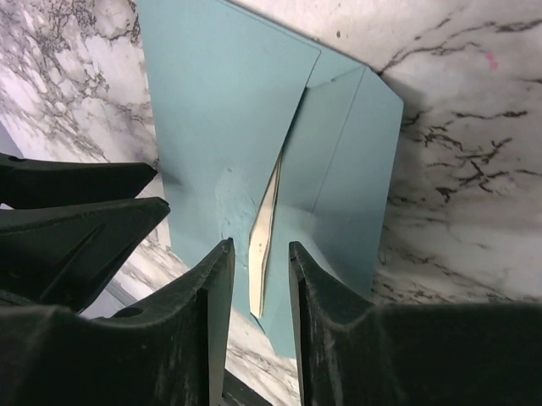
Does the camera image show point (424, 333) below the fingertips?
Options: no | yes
yes
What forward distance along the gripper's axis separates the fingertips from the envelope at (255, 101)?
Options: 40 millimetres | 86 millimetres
40 millimetres
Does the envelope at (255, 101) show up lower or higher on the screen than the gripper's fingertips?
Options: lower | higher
higher
